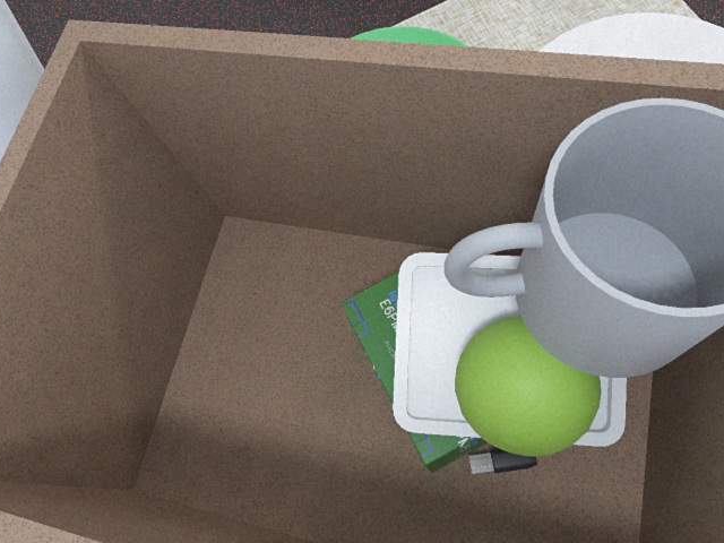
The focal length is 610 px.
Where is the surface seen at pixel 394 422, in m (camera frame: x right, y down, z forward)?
(0.023, 0.110, 0.447)

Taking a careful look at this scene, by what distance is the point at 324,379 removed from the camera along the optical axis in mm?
467

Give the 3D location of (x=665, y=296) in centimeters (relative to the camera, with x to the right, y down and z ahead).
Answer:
(14.6, 1.2, 29.7)

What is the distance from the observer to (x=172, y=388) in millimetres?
485

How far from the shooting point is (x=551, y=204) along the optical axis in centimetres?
22.5

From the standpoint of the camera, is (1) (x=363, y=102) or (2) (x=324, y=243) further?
(2) (x=324, y=243)

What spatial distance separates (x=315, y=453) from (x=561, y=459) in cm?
17.3

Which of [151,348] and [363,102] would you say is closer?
[363,102]

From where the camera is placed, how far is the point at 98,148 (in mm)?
364

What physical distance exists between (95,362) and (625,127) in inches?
13.15

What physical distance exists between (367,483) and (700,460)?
0.707 ft

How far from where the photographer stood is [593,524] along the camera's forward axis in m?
0.40

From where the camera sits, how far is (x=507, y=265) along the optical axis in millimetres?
359

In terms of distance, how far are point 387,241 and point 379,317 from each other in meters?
0.11

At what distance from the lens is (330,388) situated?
18.26 inches

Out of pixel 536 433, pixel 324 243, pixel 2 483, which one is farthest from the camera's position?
pixel 324 243

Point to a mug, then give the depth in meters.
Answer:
[646,235], 0.310 meters

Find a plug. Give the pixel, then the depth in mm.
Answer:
(500, 462), 412 mm

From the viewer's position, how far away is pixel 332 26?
1.79m
